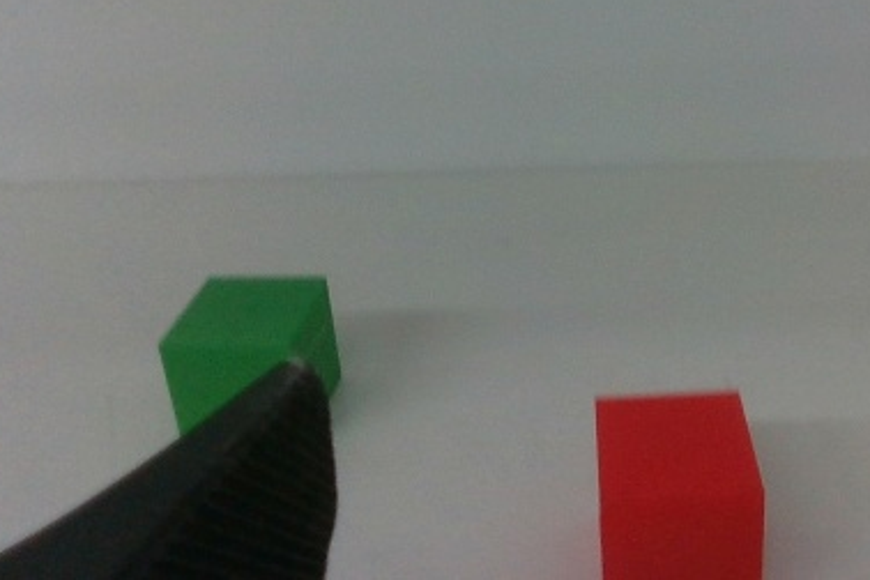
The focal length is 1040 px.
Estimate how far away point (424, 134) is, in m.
0.644
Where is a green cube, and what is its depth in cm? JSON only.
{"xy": [252, 348], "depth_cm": 38.9}
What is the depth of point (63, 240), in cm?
55.2
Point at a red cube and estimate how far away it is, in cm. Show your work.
Location: (677, 477)
Edges: (600, 488), (763, 484)
Span in pixels = √((763 − 600)² + (488 − 484)²) = 163 px
True span ≈ 4.9 cm
Depth = focal length × true span ÷ span in pixels = 1040 × 4.9 ÷ 163 = 31.3 cm
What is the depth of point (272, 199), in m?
0.596
